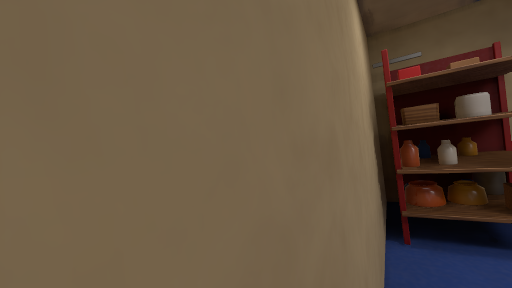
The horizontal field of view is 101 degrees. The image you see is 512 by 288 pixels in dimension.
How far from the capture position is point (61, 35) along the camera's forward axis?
145 mm

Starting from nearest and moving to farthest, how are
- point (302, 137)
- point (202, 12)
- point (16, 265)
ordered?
point (16, 265)
point (202, 12)
point (302, 137)

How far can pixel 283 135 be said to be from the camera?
431 millimetres

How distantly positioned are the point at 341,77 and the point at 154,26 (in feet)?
3.51

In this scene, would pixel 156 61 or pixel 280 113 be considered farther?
pixel 280 113

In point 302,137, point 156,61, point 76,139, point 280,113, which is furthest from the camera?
point 302,137

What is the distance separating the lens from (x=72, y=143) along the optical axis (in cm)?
14.4

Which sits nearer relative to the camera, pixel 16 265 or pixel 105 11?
pixel 16 265

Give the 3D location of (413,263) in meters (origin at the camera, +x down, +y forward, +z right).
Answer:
(1.189, 2.121, 1.567)

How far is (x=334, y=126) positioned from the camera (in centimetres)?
84.0

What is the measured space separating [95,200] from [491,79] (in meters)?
4.18

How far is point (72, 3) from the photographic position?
0.15m

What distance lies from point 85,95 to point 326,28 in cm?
97.5

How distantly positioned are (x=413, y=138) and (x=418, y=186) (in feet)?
3.38

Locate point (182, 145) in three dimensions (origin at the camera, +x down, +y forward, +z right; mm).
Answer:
(2, 220, -76)

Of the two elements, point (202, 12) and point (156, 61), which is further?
point (202, 12)

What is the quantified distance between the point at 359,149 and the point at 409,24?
11.319 feet

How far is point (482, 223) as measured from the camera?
2.71 meters

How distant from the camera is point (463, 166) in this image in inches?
86.24

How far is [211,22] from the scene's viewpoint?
27.9 centimetres

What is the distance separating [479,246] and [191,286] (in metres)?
3.31

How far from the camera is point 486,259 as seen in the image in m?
2.04

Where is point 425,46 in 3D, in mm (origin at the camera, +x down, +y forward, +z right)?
(-1572, 3436, 2732)
